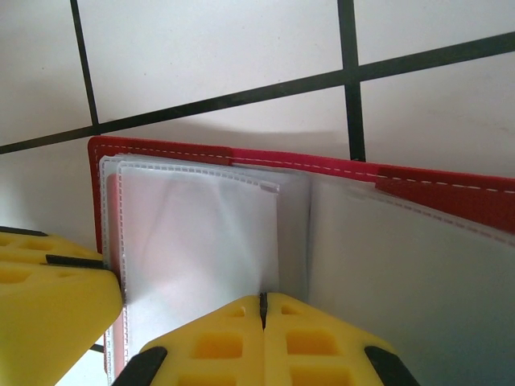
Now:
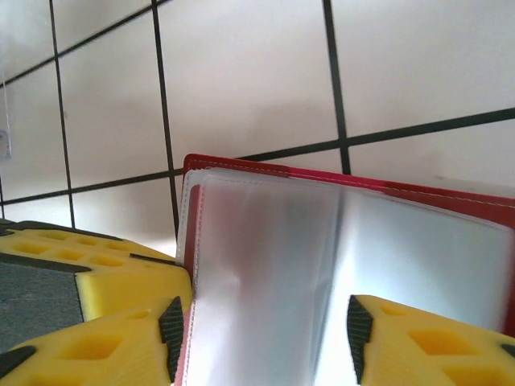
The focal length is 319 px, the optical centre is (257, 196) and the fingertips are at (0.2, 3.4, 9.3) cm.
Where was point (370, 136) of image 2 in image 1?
[397, 62]
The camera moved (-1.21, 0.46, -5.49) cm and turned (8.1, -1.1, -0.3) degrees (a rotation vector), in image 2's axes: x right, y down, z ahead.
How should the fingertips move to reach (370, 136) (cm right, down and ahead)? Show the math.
Match in image 1: (397, 62)
Lens distortion: small
With the camera's turn undone = (397, 62) rotated by (-8.1, 1.1, 0.3) degrees = (398, 112)
Shift in x = 398 − 370 = 28 px
Pixels from centre = 398 − 257 = 141 px
Depth = (focal length × move right − pixels from centre × move ahead) ÷ shift = (319 × (-1.21) − 141 × (-5.49)) ÷ 28 = (-385.99 − (-774.09)) ÷ 28 = 388.1 ÷ 28 = 13.9 cm
Right of the camera = (x − centre x) × depth ÷ focal length = (370 − 257) × 13.9 ÷ 319 = 4.9 cm
Down from the camera = (y − centre y) × depth ÷ focal length = (136 − 196) × 13.9 ÷ 319 = -2.6 cm
From the fingertips = (right, down, depth) − fingertips = (4.9, -2.6, 13.9) − (0.2, 3.4, 9.3) = (4.7, -6.0, 4.6) cm
Between the fingers? no
